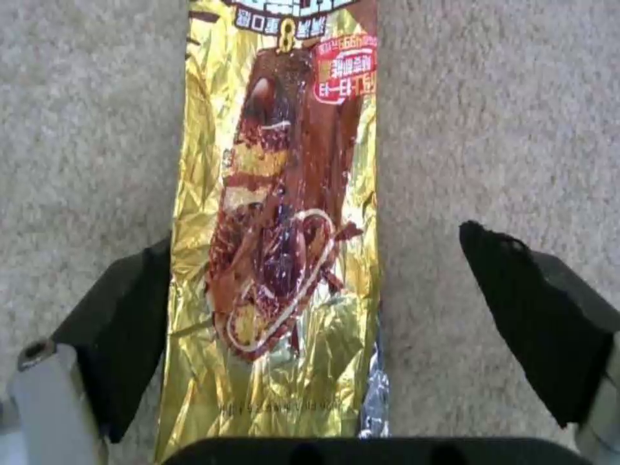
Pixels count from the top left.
how far between the surface at x=329, y=201 and the surface at x=423, y=422
[A] 12 cm [B] 7 cm [C] 22 cm [D] 4 cm
=> B
Calculate the distance from the surface at x=531, y=198 to the surface at x=205, y=124.
[A] 4 cm [B] 2 cm [C] 7 cm [D] 13 cm
=> D
Estimate, in the real 3D scene, the distance from the surface at x=77, y=281 to the surface at x=186, y=162.
[A] 5 cm [B] 10 cm
=> A
Out of the surface at x=531, y=198 and the surface at x=329, y=201, which one is the farther away?
[A] the surface at x=531, y=198 [B] the surface at x=329, y=201
=> A
The surface at x=186, y=162 is how far from the camera?
[A] 7 cm [B] 10 cm [C] 4 cm
=> B
